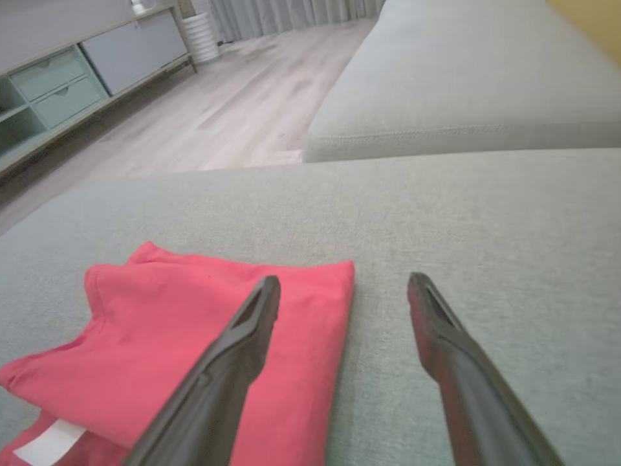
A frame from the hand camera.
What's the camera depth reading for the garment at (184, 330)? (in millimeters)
212

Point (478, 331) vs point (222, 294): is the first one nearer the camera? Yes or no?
yes

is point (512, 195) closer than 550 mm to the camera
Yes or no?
yes

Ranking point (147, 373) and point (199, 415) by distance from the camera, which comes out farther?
point (147, 373)

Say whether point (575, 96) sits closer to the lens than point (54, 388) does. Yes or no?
no

